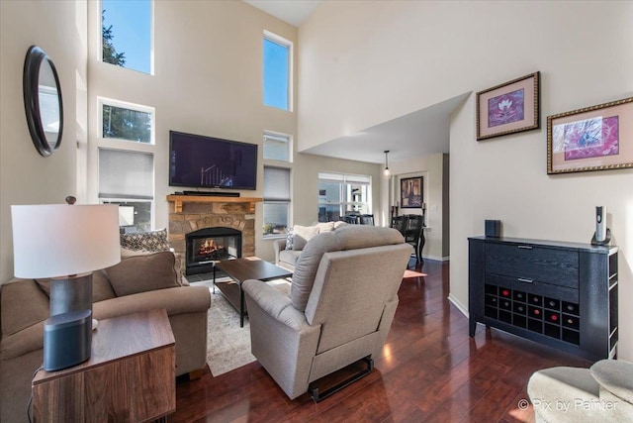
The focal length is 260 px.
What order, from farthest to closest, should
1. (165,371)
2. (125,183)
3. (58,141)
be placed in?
1. (125,183)
2. (58,141)
3. (165,371)

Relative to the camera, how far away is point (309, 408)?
1610mm

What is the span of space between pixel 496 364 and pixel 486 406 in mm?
575

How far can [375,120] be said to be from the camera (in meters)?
4.00

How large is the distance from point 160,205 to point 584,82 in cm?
529

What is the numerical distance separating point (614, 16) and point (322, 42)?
4340 millimetres

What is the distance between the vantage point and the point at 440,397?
1.71 metres

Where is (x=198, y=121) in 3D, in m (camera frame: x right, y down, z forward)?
(-2.11, -1.61, 4.73)

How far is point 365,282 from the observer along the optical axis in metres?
1.63

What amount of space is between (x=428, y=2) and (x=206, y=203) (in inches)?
173

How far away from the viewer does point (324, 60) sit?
17.0 feet

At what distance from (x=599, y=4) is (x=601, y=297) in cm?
218

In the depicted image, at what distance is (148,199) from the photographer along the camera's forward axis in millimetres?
4336

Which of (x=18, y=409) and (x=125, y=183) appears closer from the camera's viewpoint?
(x=18, y=409)

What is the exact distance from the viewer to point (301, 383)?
63.1 inches

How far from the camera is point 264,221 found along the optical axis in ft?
18.5

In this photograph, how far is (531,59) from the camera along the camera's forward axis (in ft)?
7.75

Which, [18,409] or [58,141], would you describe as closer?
[18,409]

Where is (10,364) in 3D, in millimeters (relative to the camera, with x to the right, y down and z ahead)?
(-1425, 709, 1231)

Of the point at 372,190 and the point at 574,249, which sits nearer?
the point at 574,249

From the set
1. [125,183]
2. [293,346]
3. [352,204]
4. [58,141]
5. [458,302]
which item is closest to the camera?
[293,346]

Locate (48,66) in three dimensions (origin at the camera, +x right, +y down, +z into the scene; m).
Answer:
(-2.15, -1.16, 2.13)

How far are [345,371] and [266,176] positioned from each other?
171 inches
